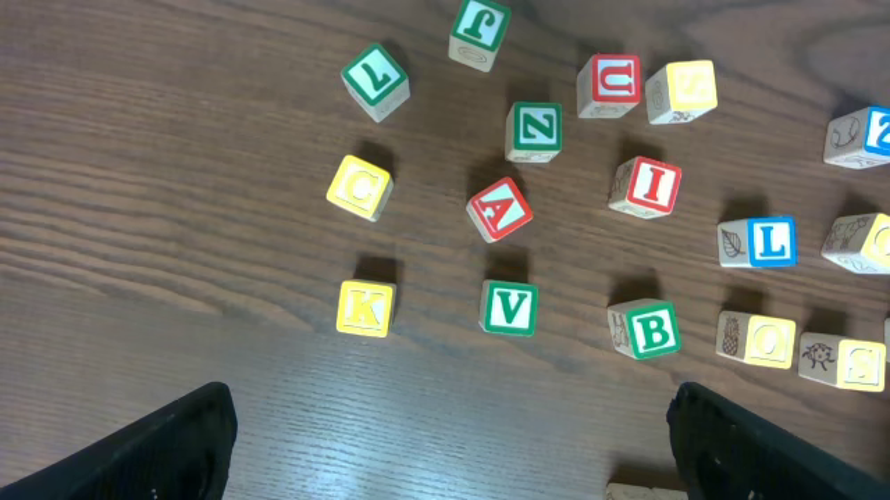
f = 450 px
State whether the gripper appears to the left or right of the red-faced cube @ <498, 210> in the photo.
A) right
B) left
Answer: B
Does the distance from the fingertips to the wooden block @ <490, 29>, in a straight line, come to more than 400 millimetres?
A) Yes
B) No
Answer: B
With the red-faced cube @ <498, 210> as the fixed target, is the wooden block @ <490, 29> moved down or up in the image?
A) up
B) down
Answer: B
